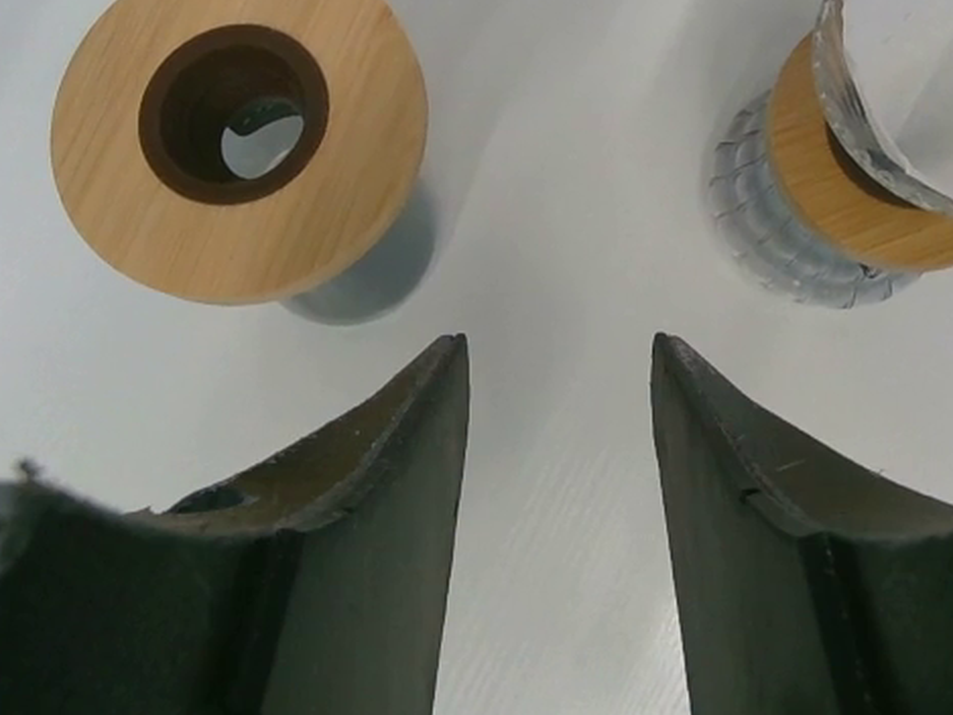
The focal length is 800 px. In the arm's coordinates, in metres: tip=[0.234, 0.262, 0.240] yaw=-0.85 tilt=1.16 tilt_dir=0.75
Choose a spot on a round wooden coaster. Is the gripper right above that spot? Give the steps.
Round wooden coaster: at (232, 37)
Going straight down, the gripper lands at: (595, 432)
Error right in the picture ≈ -0.110 m
Error up in the picture ≈ 0.115 m
Picture right, in the arm's axes = (cos(yaw), sin(yaw)) = (cos(-0.85), sin(-0.85)) = (0.660, -0.751)
Picture up, in the arm's axes = (-sin(yaw), cos(yaw)) = (0.751, 0.660)
Move = error right × picture right + error up × picture up = -0.110 × (0.660, -0.751) + 0.115 × (0.751, 0.660) = (0.014, 0.159) m
Target = tip + move = (0.234, 0.262) + (0.014, 0.159) = (0.248, 0.421) m
Distance to move = √(0.014² + 0.159²) = 0.160 m
Lined up (within 0.02 m)? 0.160 ≥ 0.02, so no
